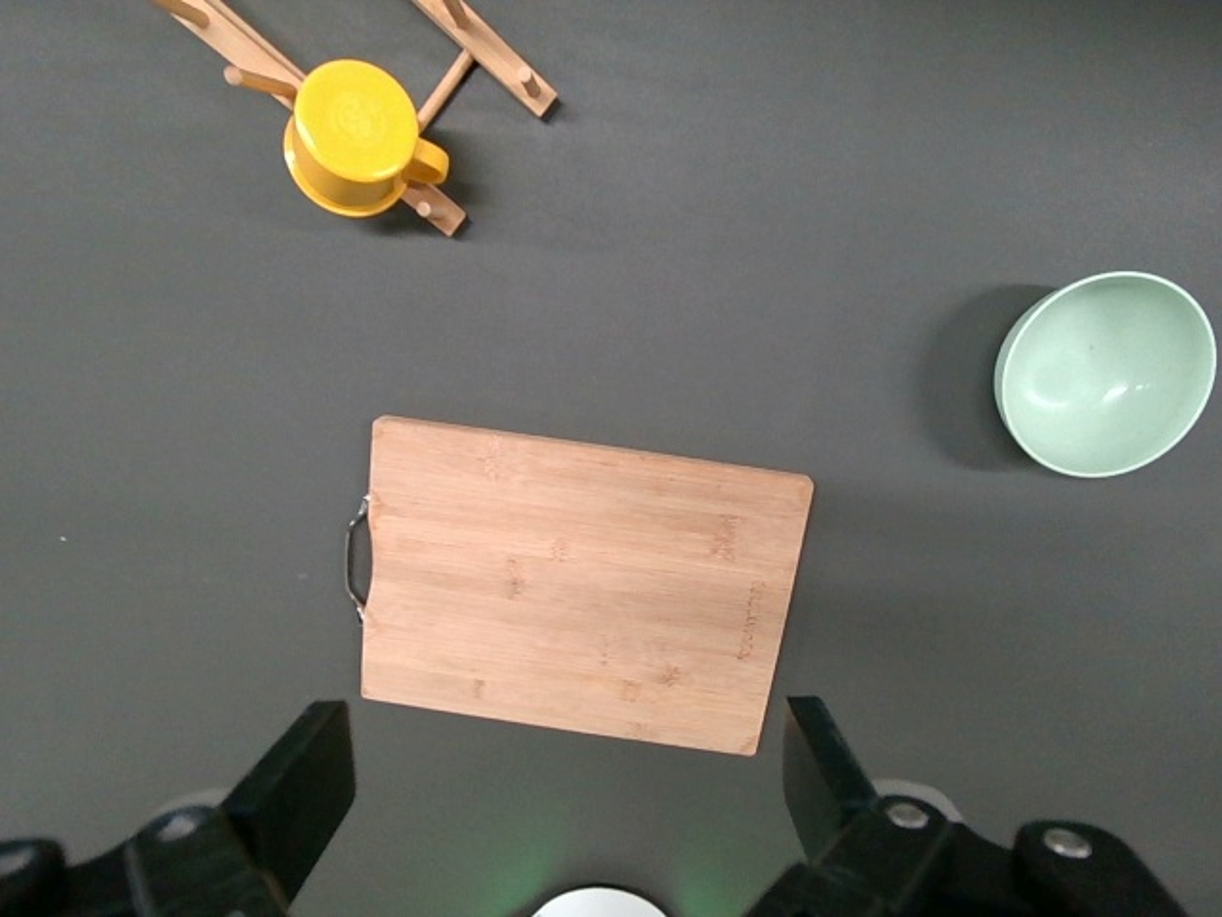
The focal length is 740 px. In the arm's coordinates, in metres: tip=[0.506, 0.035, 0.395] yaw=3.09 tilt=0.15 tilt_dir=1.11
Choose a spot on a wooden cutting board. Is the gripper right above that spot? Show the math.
Wooden cutting board: at (583, 583)
Where the gripper would land: (635, 428)
Error right in the picture: about -0.041 m
Error up in the picture: about -0.119 m
Picture right, in the arm's axes = (cos(yaw), sin(yaw)) = (cos(3.09), sin(3.09)) = (-0.999, 0.052)
Picture up, in the arm's axes = (-sin(yaw), cos(yaw)) = (-0.052, -0.999)
Move = error right * picture right + error up * picture up = -0.041 * (-0.999, 0.052) + (-0.119) * (-0.052, -0.999) = (0.047, 0.117) m
Goal = tip + move = (0.506, 0.035) + (0.047, 0.117) = (0.553, 0.152) m
Length of the move = sqrt(0.047^2 + 0.117^2) = 0.126 m
Lined up (within 0.02 m)? 0.126 >= 0.02, so no
